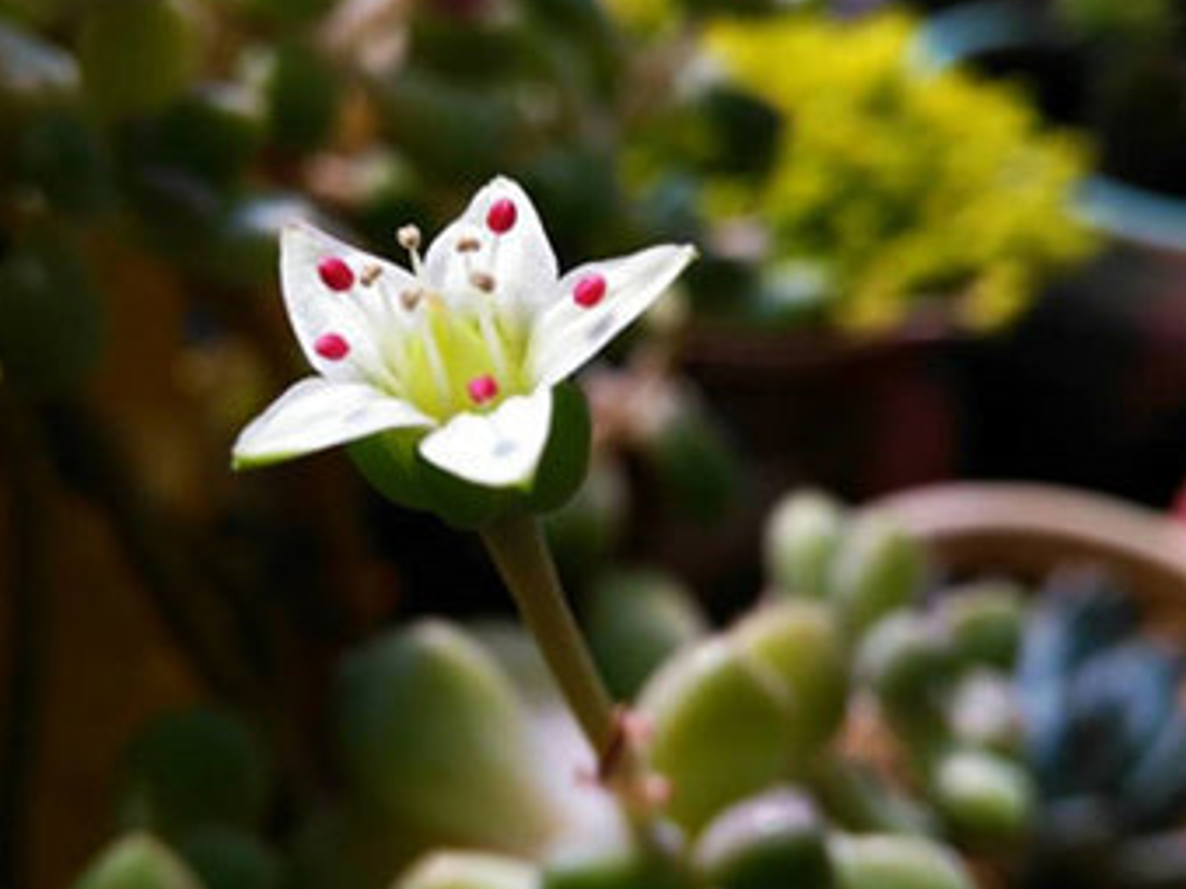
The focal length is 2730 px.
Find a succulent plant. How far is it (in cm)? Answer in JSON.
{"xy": [883, 183], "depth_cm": 39.1}
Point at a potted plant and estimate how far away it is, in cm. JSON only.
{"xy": [1170, 201], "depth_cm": 47.5}
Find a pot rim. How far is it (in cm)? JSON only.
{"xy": [1170, 211], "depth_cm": 46.1}
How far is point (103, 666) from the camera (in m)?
0.286
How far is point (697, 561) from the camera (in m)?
0.363
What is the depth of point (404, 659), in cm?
25.4
